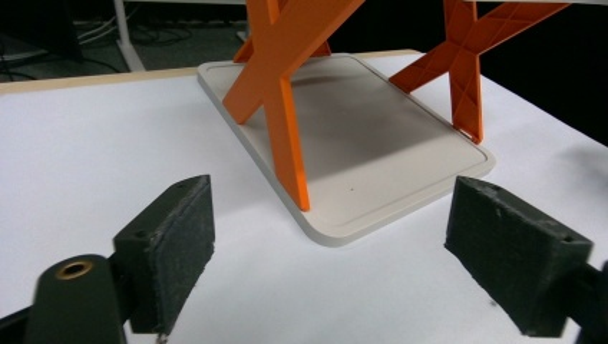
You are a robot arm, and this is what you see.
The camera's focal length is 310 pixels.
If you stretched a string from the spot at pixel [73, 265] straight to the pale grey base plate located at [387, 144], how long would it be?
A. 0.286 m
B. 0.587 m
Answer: A.
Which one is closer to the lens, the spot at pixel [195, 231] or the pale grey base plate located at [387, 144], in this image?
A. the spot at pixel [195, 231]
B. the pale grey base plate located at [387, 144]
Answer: A.
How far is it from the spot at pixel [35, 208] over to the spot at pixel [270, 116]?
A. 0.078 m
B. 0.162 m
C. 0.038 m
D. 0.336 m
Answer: B.
